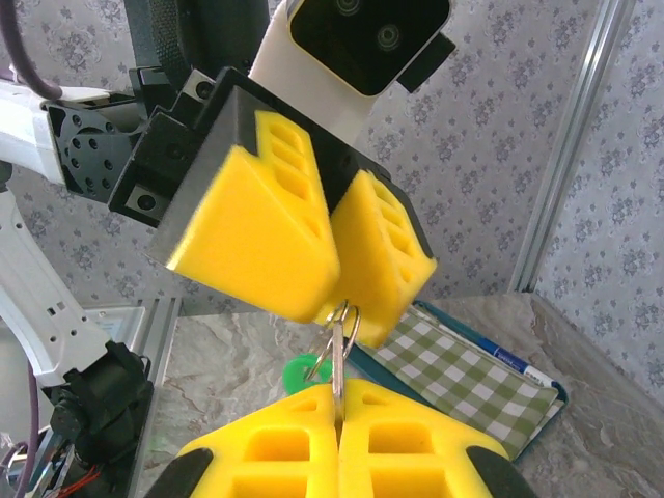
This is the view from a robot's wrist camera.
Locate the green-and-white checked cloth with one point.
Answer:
(457, 365)
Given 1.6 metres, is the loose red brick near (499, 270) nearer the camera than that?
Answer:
I don't see a loose red brick.
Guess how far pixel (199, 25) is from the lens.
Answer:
Somewhere near 0.183 metres.
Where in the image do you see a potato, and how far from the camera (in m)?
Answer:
There isn't a potato in this view.
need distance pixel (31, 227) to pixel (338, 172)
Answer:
I get 0.710 metres.
